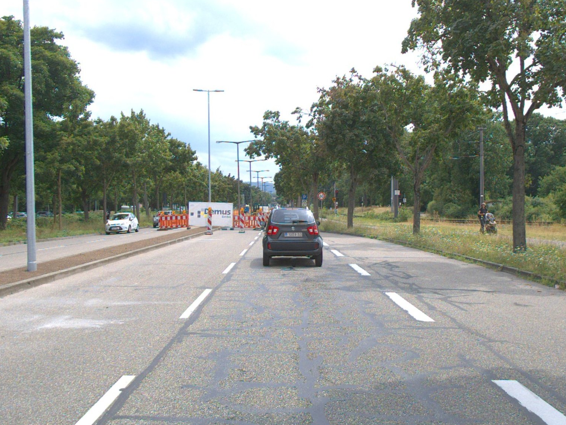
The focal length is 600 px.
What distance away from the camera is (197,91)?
46811 millimetres

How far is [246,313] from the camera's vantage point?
9.00 metres

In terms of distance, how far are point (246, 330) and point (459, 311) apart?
3685 mm

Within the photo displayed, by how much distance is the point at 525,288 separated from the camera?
12.0 metres

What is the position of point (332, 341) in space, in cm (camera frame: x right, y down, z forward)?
(58, 144, 707)

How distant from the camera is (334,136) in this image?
38228 millimetres

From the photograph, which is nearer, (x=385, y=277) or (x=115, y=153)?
(x=385, y=277)

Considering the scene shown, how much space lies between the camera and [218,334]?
24.8ft

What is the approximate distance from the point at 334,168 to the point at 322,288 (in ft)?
136

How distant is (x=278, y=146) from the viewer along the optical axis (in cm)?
5039

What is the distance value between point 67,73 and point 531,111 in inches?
1379

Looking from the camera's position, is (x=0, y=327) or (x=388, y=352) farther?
(x=0, y=327)

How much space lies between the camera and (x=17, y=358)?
641 cm

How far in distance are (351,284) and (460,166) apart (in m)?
63.2

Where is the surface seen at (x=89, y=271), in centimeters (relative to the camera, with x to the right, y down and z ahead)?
(-473, 138, 1491)

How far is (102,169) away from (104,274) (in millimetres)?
36018

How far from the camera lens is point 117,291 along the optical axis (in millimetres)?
11328

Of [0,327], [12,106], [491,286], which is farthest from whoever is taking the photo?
[12,106]

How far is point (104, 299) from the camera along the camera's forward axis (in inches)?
410

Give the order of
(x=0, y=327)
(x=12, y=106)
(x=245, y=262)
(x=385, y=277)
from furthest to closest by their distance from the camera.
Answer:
(x=12, y=106) > (x=245, y=262) > (x=385, y=277) > (x=0, y=327)

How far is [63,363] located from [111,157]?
44.6m

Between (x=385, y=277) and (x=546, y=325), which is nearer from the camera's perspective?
(x=546, y=325)

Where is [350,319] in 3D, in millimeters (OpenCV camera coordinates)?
(954, 1437, 8500)
